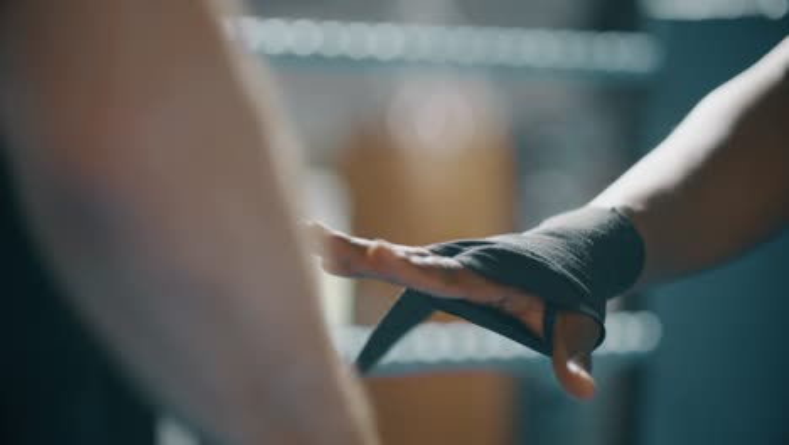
how far is the black hand wrap located at column 533, row 268 from pixel column 24, row 358 in real life
In centimeters, please. Number only.
29.8
Could you estimate how far pixel column 24, row 358 is from the camera in centimeters? Number only.
94.0
Who is nearer to the camera, the black hand wrap or pixel column 176, row 272?
pixel column 176, row 272
Looking at this photo, what's the depth of pixel column 688, row 179 in centimeters? Number only.
111.8
How far into the scene is pixel column 226, row 68, counting from the camera in centimeters? Number only.
85.1
